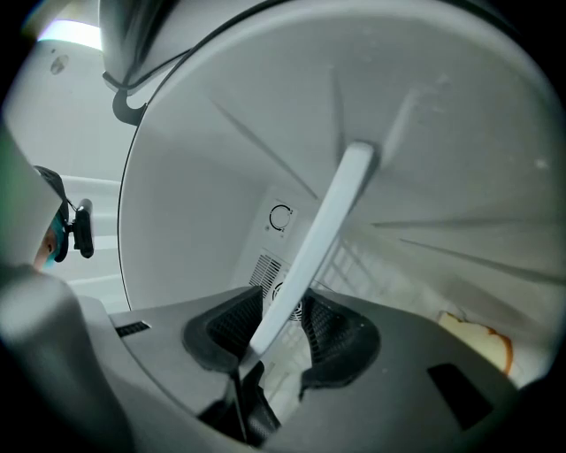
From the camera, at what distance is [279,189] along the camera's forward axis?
0.744ft

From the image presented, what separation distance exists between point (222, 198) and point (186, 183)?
54mm

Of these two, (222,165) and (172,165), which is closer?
(172,165)

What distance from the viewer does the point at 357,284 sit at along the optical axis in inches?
6.76

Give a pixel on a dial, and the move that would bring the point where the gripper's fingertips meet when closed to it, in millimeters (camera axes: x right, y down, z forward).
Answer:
(279, 216), offset (0, -67, 124)

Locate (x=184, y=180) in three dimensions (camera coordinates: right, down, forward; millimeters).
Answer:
(-105, -47, 119)

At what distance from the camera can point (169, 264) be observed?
139 millimetres

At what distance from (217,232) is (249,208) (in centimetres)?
6.7

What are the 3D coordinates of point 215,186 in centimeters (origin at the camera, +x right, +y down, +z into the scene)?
(-8.6, -4.7, 15.3)

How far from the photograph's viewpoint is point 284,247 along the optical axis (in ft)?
0.75

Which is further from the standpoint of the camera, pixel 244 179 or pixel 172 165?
pixel 244 179

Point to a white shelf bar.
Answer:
(323,221)

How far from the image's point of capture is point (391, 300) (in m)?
0.15

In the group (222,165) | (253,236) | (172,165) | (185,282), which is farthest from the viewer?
(253,236)

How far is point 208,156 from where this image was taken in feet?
0.40

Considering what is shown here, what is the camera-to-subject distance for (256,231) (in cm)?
25.0

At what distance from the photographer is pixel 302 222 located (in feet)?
0.70

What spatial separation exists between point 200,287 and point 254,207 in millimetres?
172

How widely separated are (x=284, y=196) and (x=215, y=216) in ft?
0.38
